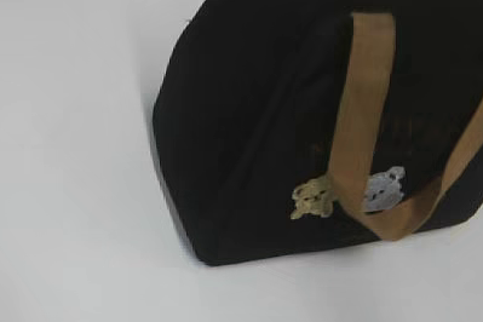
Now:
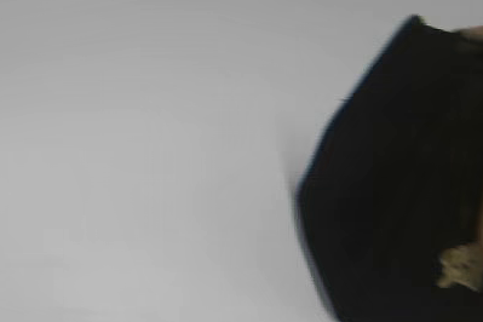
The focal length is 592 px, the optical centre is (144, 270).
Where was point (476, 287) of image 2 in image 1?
[326, 214]
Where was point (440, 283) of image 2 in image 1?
[292, 216]
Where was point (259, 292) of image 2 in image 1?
[117, 240]
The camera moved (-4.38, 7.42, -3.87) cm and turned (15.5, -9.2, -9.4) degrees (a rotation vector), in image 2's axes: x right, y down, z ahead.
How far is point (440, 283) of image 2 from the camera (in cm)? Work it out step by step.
Match in image 1: (292, 216)
Lens distortion: small
With the camera's turn undone = (292, 216) rotated by (-15.5, 9.2, 9.4) degrees = (396, 414)
Parallax in y = 414 - 283 = 131 px
Pixels from centre = 414 - 270 = 144 px
Depth = (focal length * move down - pixels from centre * move ahead) / parallax = (592 * 7.42 - 144 * (-3.87)) / 131 = (4392.64 - (-557.28)) / 131 = 4949.92 / 131 = 37.8 cm
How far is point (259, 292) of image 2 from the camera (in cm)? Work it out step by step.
Match in image 1: (117, 240)
Lens distortion: small
With the camera's turn undone = (117, 240) rotated by (-15.5, 9.2, 9.4) degrees = (205, 406)
Parallax in y = 406 - 292 = 114 px
Pixels from centre = 406 - 270 = 136 px
Depth = (focal length * move down - pixels from centre * move ahead) / parallax = (592 * 7.42 - 136 * (-3.87)) / 114 = (4392.64 - (-526.32)) / 114 = 4918.96 / 114 = 43.1 cm
